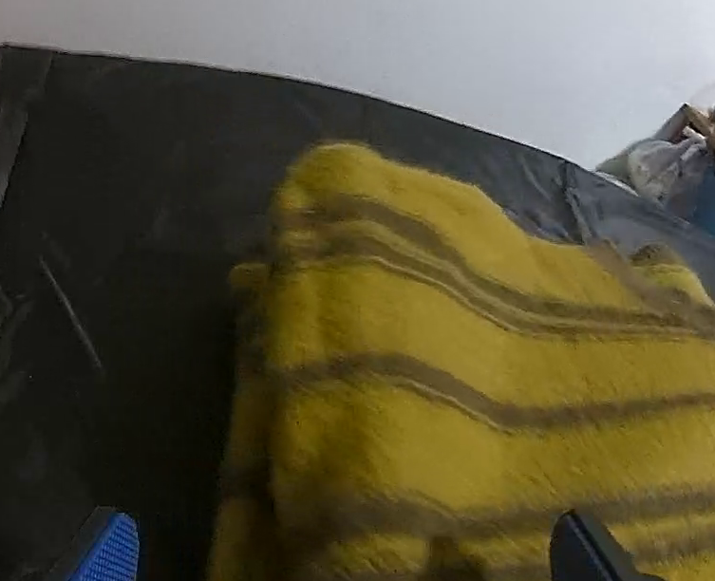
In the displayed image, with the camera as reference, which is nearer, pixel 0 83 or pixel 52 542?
pixel 52 542

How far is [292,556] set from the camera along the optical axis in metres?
0.110

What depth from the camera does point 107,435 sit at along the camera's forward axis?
0.160m

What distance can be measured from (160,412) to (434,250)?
0.320 feet

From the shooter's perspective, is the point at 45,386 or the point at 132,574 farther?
the point at 45,386

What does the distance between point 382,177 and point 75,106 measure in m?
0.186

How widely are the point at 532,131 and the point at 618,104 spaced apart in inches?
11.33

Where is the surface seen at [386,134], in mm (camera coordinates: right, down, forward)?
(18, -96, 349)

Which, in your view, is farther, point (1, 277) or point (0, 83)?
point (0, 83)

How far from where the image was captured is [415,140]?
1.166ft

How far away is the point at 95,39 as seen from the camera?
1421 millimetres

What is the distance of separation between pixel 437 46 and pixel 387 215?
1.481m

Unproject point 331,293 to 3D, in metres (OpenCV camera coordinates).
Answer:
(-0.006, 0.001, 0.147)

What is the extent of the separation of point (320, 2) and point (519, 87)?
1.981 feet

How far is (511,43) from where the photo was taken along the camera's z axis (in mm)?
1474

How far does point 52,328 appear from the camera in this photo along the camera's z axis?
17.7 cm

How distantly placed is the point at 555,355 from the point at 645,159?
1.711 m

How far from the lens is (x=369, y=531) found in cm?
10.9

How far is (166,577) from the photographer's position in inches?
5.38

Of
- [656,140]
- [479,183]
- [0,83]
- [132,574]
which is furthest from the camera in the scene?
[656,140]

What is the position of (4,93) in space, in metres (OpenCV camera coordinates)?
(-0.186, -0.111, 0.260)

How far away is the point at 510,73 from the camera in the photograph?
1.540m

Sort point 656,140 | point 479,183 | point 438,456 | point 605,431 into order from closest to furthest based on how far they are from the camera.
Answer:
point 438,456, point 605,431, point 479,183, point 656,140
